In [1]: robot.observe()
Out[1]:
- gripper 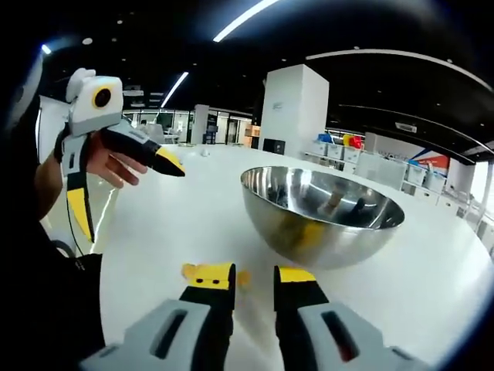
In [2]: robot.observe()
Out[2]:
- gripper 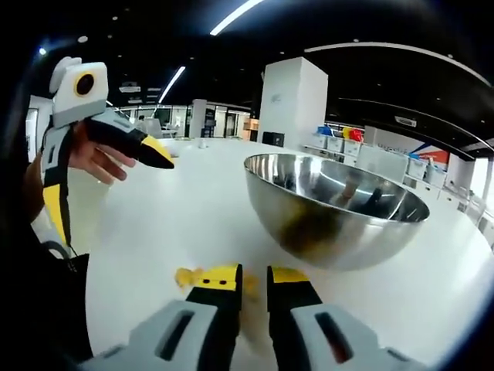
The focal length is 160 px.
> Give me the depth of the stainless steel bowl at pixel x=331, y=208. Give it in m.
roughly 0.071 m
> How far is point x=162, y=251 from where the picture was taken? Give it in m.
roughly 0.141 m
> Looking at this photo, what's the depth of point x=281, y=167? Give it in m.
roughly 0.208 m
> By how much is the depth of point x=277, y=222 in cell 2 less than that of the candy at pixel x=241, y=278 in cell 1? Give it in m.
0.046 m
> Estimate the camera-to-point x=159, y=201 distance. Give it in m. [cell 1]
roughly 0.286 m
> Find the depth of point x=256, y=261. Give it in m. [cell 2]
roughly 0.153 m
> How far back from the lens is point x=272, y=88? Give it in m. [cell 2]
roughly 2.961 m
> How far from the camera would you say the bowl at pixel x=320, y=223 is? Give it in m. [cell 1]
roughly 0.097 m
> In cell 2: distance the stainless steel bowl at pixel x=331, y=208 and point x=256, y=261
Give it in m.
roughly 0.110 m
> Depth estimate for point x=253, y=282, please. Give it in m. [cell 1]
roughly 0.146 m
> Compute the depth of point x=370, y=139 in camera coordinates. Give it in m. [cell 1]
roughly 6.080 m
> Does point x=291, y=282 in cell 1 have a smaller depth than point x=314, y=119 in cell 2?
yes
